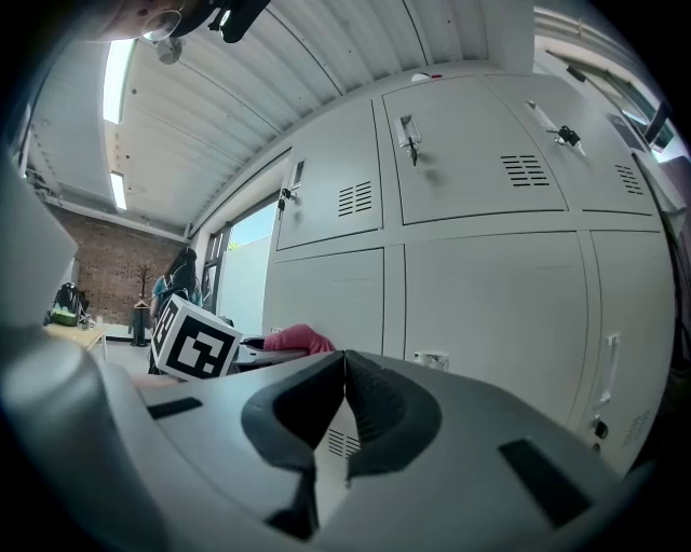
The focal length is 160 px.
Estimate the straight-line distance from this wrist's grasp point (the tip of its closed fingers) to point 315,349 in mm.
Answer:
156

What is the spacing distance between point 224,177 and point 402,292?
2672 mm

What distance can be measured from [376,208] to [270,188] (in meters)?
1.928

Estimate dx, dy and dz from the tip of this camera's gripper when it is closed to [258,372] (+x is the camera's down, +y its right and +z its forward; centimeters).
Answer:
(0.0, -4.0, -3.3)

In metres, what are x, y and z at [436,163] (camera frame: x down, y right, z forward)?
(-0.183, 0.149, 0.218)

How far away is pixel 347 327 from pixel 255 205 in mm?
2369

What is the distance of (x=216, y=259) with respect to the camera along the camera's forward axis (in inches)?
96.54

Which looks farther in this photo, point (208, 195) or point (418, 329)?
point (208, 195)

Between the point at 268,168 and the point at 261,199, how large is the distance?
1.848 feet

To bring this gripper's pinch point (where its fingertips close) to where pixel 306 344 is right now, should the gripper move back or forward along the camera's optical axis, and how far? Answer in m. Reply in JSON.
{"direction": "forward", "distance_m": 0.133}

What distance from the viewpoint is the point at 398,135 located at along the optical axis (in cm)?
26.2

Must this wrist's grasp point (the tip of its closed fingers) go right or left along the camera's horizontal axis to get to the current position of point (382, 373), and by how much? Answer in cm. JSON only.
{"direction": "right", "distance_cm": 2.7}

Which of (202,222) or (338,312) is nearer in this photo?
(338,312)

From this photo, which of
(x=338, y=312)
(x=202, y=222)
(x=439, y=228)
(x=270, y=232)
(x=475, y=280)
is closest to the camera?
(x=475, y=280)

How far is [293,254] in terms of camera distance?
342 mm

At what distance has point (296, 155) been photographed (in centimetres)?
43.0

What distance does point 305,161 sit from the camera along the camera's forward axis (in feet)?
1.301

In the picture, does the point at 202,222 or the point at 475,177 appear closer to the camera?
the point at 475,177

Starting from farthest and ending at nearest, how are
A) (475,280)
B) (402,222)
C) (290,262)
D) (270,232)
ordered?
1. (270,232)
2. (290,262)
3. (402,222)
4. (475,280)

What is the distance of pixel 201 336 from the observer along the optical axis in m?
0.113

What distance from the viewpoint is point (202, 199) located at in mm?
2095

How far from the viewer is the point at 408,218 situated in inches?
9.07

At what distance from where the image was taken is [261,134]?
1237mm

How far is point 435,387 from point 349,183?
0.335 meters

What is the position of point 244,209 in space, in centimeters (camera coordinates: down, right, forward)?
(-94.4, -149.0, 208.1)

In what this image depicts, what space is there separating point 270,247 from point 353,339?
0.306 m

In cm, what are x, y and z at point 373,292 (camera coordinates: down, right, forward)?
(2.8, 4.0, 23.8)
